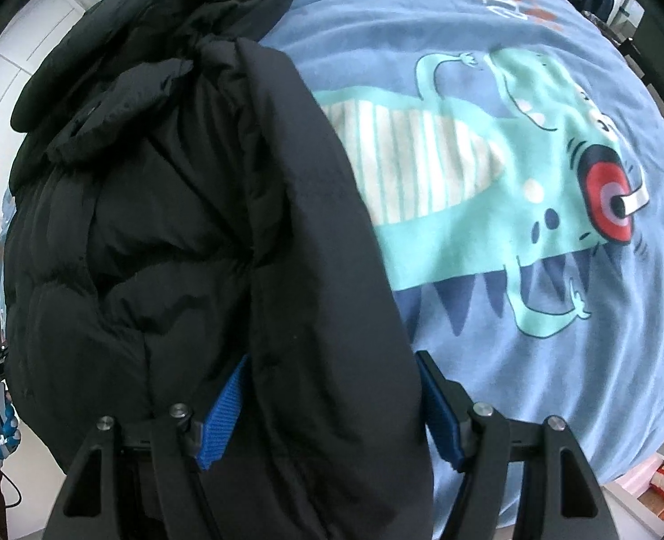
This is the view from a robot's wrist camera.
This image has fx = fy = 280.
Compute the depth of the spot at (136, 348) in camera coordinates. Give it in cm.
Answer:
As far as I can tell, the spot at (136, 348) is 10.9 centimetres from the camera.
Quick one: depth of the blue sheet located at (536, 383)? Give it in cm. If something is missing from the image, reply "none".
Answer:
Measured from the camera, the blue sheet located at (536, 383) is 10.2 centimetres away.
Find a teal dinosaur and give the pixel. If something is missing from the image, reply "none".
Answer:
(491, 213)
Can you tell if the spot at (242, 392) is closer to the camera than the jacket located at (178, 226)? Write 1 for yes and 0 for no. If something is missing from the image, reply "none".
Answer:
1
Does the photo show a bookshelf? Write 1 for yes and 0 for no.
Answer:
0
